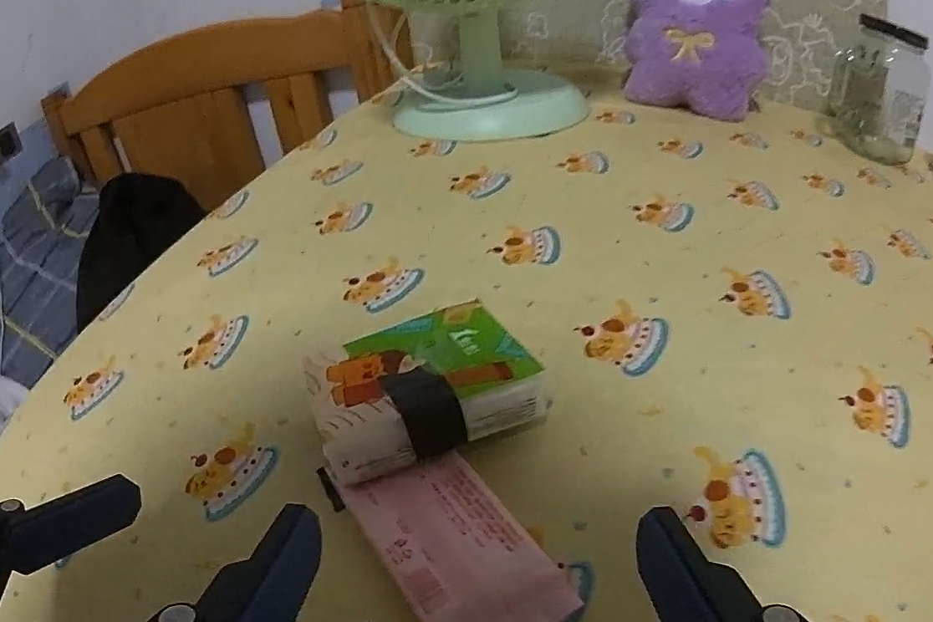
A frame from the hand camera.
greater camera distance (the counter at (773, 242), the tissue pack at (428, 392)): the counter
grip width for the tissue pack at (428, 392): 2.8in
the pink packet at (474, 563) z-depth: 5.4in
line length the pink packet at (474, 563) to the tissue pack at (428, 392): 2.1in
